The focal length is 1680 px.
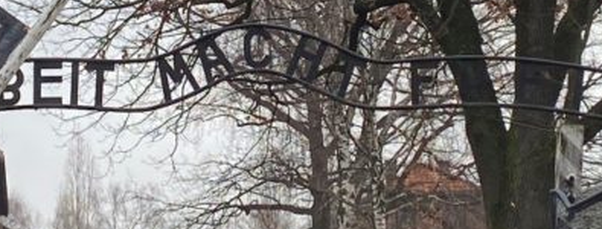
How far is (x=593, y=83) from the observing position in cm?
2192

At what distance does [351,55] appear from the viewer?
1197 cm

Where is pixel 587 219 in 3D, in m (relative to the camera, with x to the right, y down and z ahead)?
(2.02, 0.74, 12.02)

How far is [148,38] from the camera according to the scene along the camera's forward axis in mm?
16163

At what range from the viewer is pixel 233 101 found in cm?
2895

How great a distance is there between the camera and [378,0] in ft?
53.3

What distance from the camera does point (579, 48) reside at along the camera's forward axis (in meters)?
16.5

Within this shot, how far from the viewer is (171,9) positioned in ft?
53.1

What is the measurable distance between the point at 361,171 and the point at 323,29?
96.8 inches

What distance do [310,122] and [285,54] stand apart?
505 cm

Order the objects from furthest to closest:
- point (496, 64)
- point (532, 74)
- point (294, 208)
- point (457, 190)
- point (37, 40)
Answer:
point (457, 190) > point (294, 208) > point (496, 64) > point (532, 74) > point (37, 40)

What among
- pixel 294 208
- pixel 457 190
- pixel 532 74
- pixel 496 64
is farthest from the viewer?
pixel 457 190

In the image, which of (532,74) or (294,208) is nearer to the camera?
(532,74)

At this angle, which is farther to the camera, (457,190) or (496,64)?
(457,190)

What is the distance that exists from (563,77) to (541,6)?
71 centimetres

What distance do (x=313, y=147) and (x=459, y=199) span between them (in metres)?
6.17

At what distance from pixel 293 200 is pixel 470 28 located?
57.3 feet

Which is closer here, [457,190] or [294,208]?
[294,208]

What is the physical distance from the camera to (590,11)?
1641 cm

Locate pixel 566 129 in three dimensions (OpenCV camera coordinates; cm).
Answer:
(202, 11, 1293)

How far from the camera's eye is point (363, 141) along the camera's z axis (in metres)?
27.2

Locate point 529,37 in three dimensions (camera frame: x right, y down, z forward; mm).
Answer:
(2187, -738, 16208)

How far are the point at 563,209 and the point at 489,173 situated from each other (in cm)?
406
